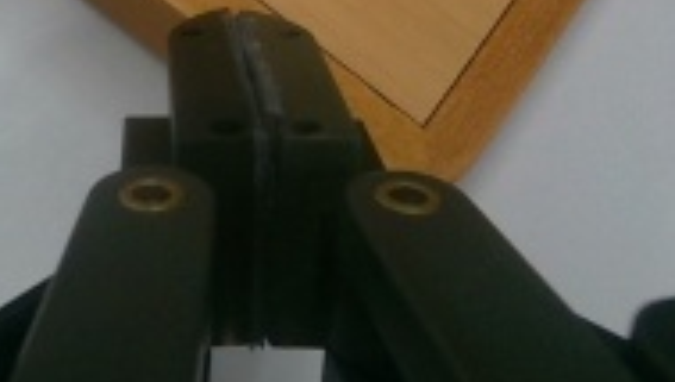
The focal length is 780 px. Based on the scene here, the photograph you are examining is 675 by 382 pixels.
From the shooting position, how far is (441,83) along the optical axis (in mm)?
121

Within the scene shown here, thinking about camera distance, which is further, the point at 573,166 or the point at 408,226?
the point at 573,166

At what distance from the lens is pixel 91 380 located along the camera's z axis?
0.05 meters

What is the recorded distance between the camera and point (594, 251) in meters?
0.14

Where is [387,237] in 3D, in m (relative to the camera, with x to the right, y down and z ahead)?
(0.004, 0.004, 0.073)

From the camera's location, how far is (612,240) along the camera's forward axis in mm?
141

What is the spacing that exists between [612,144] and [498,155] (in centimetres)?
2.2

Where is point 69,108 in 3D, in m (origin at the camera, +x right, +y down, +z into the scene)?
(-0.042, -0.013, 0.116)

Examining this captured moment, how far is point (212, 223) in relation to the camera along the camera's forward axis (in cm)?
7.2

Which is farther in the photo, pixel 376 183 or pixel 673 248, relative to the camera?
pixel 673 248

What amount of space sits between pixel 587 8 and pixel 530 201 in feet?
0.13

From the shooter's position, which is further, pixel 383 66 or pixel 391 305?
pixel 383 66

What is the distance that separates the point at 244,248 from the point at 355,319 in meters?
0.01

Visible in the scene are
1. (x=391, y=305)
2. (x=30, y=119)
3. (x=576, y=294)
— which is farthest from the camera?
(x=576, y=294)

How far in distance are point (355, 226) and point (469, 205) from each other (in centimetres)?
1.2

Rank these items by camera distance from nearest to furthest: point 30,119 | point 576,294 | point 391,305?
point 391,305 → point 30,119 → point 576,294

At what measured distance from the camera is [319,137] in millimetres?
82

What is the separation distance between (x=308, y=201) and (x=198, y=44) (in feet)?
0.09

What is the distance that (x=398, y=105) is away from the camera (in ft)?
0.38

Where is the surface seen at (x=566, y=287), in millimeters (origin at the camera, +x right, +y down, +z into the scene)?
(35, 15, 136)

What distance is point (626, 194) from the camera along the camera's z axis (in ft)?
0.47

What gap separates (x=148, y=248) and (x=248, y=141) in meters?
0.02

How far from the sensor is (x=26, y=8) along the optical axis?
11.7 centimetres
